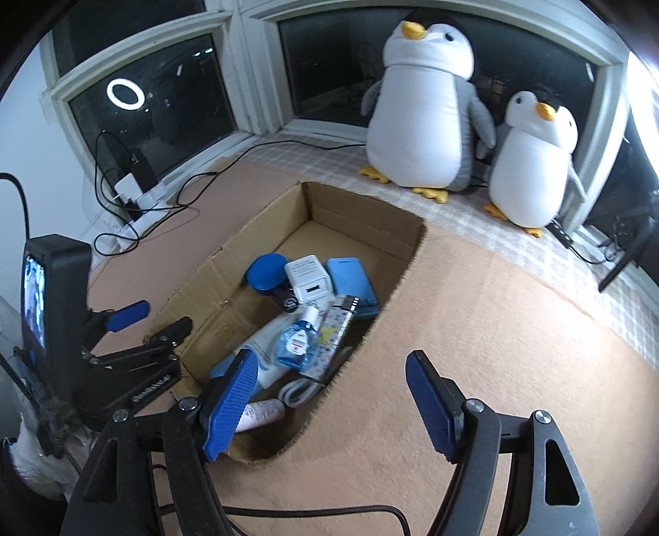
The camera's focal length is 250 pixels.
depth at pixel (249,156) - 19.9 in
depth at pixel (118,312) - 7.1 in
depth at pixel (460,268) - 10.8 in
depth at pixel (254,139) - 22.1 in
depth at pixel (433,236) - 12.1 in
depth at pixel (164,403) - 8.5 in
